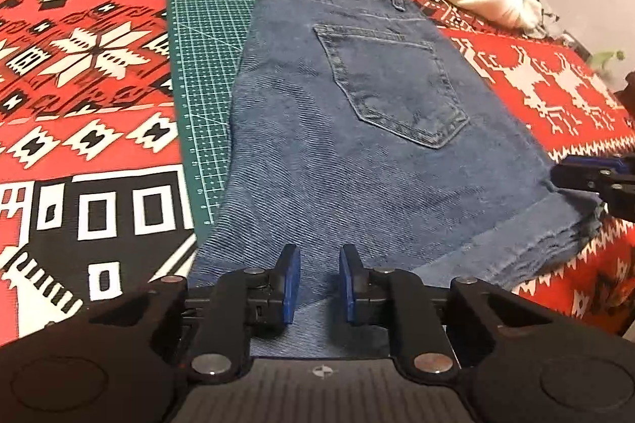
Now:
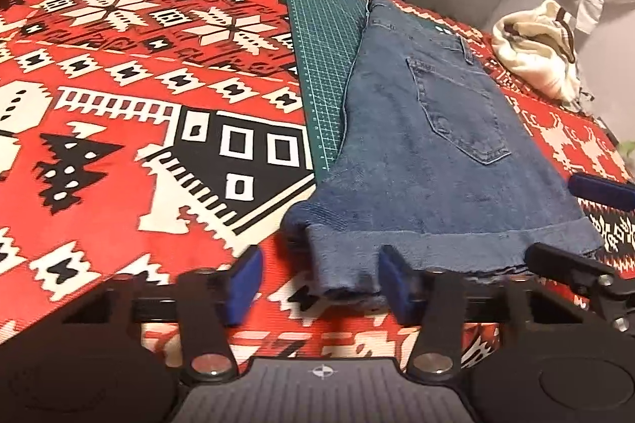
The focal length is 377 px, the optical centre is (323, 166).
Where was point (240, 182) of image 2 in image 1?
[105, 273]
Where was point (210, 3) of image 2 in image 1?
[74, 25]
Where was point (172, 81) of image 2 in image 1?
[25, 149]
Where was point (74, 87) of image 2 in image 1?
out of view
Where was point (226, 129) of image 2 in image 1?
[84, 199]
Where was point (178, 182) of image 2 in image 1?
[39, 291]
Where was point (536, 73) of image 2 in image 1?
[487, 3]
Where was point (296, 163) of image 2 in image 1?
[171, 225]
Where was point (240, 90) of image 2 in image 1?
[100, 136]
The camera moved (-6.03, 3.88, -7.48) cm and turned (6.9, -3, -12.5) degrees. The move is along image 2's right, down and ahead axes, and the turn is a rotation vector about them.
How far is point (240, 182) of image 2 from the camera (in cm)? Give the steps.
In image 1: (105, 273)
Lens distortion: too large to triangulate
Depth ≈ 23.5 cm
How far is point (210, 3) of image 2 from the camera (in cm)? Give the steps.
In image 1: (74, 25)
Lens distortion: too large to triangulate
Depth ≈ 37.4 cm
